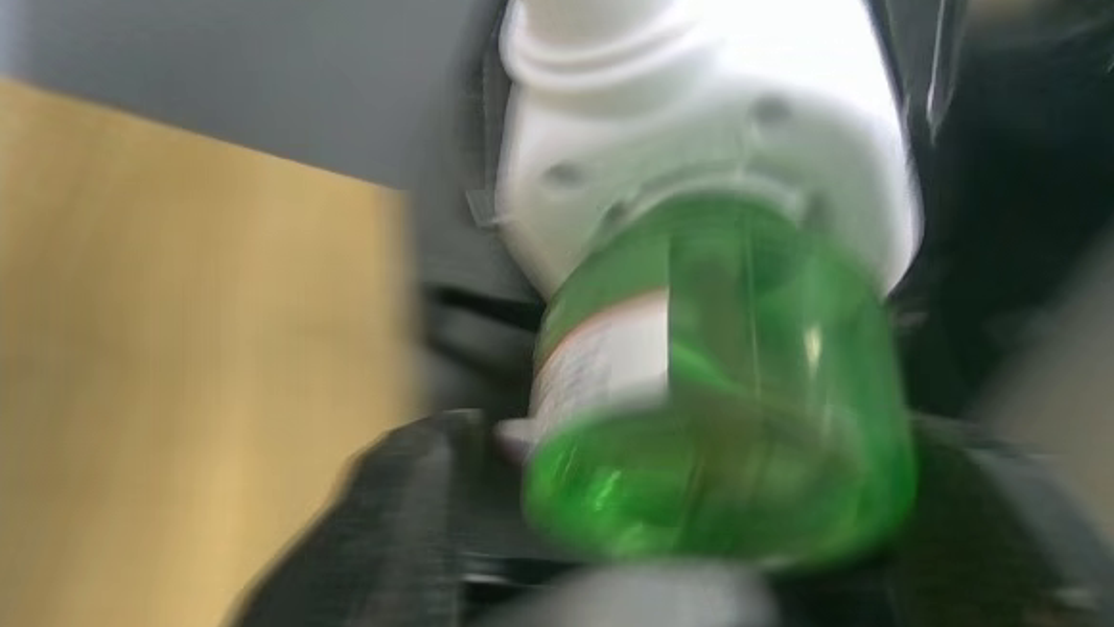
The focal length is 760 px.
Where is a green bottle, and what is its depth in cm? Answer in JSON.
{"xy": [652, 382], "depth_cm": 7.2}
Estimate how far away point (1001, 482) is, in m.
0.071
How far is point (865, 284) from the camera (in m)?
0.084
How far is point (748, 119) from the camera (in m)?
0.081
